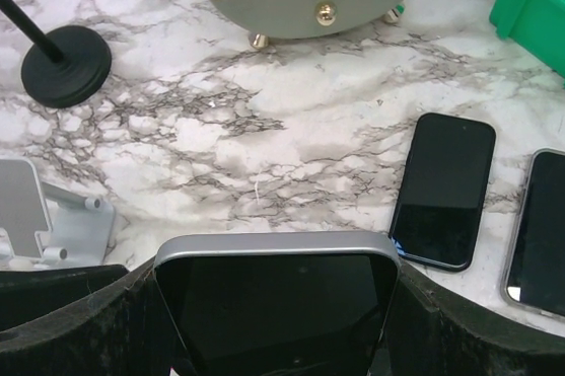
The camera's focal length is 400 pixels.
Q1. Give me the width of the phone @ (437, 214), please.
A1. 7.4 cm

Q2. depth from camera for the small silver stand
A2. 32.8 cm

